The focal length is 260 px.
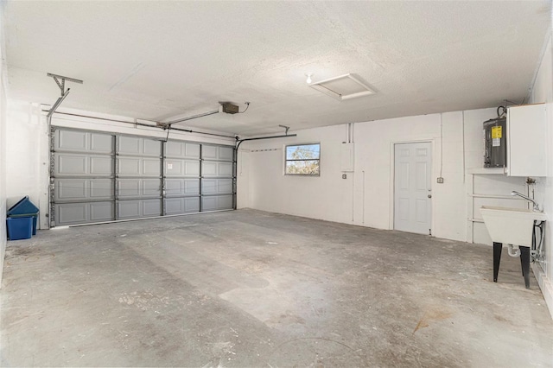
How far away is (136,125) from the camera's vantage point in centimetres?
702

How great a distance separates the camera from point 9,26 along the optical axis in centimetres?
247

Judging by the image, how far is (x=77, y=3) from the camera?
2.14m

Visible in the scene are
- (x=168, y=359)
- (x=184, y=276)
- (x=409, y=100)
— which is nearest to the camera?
(x=168, y=359)

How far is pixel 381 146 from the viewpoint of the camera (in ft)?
21.0

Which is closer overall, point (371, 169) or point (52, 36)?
point (52, 36)

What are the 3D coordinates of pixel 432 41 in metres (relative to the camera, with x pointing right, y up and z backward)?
(1.58, 1.44, -2.67)

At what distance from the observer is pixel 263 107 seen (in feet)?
17.8

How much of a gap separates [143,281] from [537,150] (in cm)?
478

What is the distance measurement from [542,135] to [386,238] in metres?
3.04

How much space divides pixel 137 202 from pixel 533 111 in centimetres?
802

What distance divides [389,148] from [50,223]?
7852mm

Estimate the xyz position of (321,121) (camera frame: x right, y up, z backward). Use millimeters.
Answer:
(1176, 1624, -6816)

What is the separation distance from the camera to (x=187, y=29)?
252 centimetres

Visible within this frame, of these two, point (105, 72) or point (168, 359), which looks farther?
point (105, 72)

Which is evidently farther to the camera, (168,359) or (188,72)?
(188,72)

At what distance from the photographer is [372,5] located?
2.11 m

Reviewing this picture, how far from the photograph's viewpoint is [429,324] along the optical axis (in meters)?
2.26

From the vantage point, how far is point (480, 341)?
2045 mm

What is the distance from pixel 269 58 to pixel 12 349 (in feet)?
11.3

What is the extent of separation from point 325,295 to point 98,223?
20.1 feet

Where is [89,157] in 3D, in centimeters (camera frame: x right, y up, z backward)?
(-451, 64, -634)

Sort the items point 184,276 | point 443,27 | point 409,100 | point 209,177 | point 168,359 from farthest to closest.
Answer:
point 209,177, point 409,100, point 184,276, point 443,27, point 168,359
